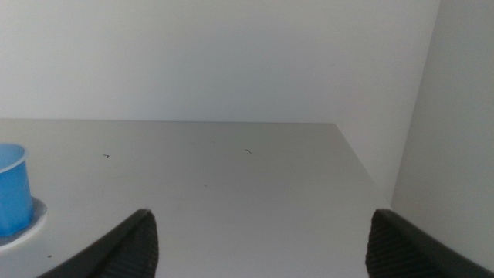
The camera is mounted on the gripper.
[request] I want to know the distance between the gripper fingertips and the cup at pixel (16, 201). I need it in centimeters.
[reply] about 34.0 cm
